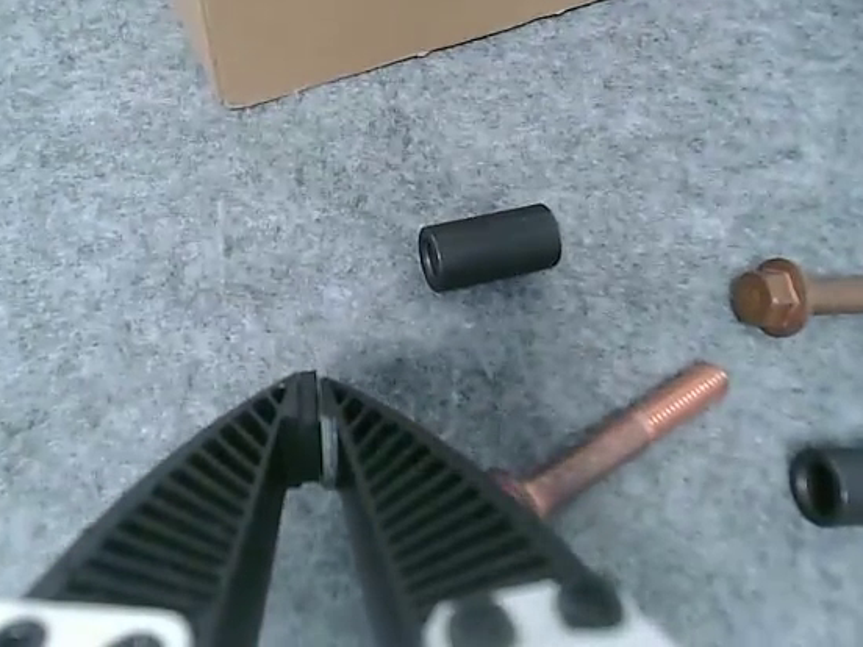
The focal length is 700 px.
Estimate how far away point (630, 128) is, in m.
0.222
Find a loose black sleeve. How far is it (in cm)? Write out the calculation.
Location: (490, 246)
Opposite edges: (422, 262), (560, 234)
Size in pixels = √((560 − 422)² + (262 − 234)²) = 141 px
Real size ≈ 3.7 cm
Depth = focal length × real size ÷ size in pixels = 700 × 3.7 ÷ 141 = 18.4 cm
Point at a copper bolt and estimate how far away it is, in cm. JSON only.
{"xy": [623, 436], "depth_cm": 16.7}
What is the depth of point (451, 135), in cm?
21.8
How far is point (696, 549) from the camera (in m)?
0.167
